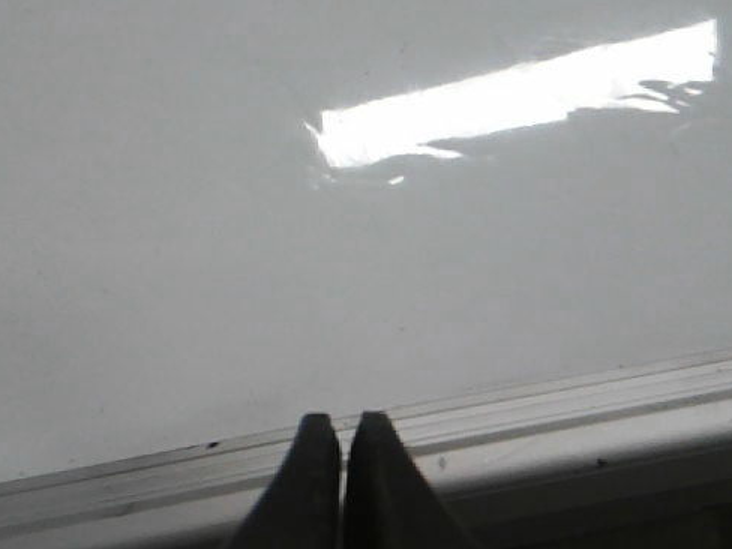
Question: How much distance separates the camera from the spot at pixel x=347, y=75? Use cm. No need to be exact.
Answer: The distance between the lens and the spot at pixel x=347, y=75 is 18 cm.

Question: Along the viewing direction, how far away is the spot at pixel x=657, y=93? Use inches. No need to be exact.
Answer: The spot at pixel x=657, y=93 sits 7 in from the camera.

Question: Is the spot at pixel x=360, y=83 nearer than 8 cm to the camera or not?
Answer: no

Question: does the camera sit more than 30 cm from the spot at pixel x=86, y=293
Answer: no

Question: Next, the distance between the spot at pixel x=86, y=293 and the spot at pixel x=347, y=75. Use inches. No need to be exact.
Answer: The actual distance between the spot at pixel x=86, y=293 and the spot at pixel x=347, y=75 is close to 3 in.

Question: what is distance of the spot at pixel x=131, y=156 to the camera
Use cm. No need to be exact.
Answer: The distance between the lens and the spot at pixel x=131, y=156 is 17 cm.

